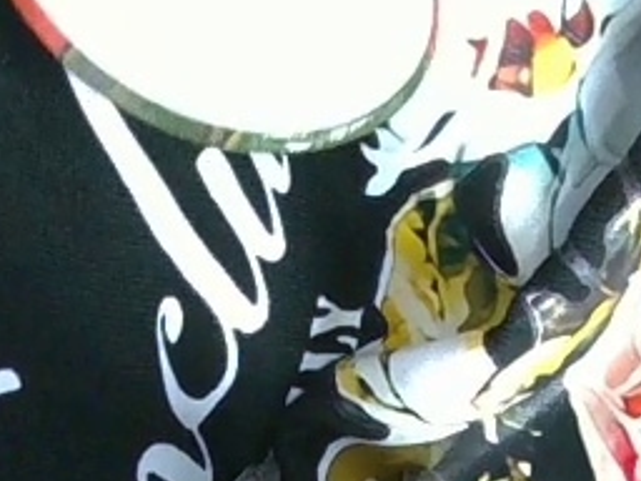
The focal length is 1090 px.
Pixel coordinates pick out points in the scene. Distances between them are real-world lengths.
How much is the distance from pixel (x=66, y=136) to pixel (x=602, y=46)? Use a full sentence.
The direct distance between pixel (x=66, y=136) and pixel (x=602, y=46) works out to 0.065 m.

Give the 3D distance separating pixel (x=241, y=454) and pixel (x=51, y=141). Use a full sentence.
Measured point to point, pixel (x=241, y=454) and pixel (x=51, y=141) are 0.048 m apart.

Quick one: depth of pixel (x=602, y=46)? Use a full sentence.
Relative to the camera, pixel (x=602, y=46) sits at a depth of 0.134 m.

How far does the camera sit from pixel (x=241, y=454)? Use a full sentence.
The distance between the camera and pixel (x=241, y=454) comes out to 0.144 m.

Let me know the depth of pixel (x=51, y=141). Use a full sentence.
The depth of pixel (x=51, y=141) is 0.128 m.

